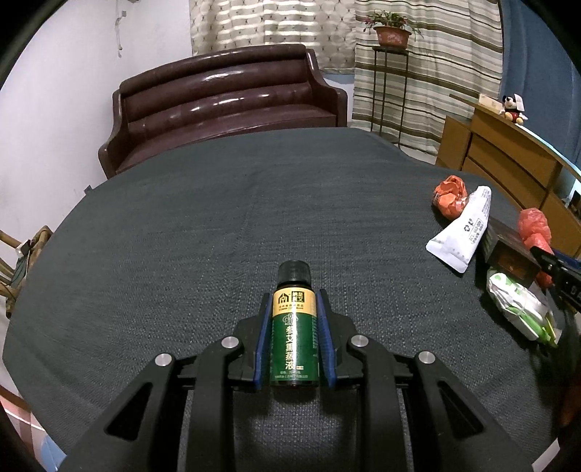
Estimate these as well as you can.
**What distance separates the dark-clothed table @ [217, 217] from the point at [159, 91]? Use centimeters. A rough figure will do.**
~181 centimetres.

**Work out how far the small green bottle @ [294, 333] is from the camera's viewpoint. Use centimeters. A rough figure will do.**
~10 centimetres.

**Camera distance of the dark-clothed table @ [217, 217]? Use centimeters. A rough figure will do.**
~20 centimetres.

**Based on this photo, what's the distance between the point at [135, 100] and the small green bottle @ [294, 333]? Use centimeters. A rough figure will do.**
~199 centimetres.

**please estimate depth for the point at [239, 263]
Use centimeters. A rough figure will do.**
~16 centimetres.

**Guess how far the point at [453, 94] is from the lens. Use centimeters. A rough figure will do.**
~110 centimetres.

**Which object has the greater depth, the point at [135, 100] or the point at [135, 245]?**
The point at [135, 100].

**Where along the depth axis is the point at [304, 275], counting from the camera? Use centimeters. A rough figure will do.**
~12 centimetres.

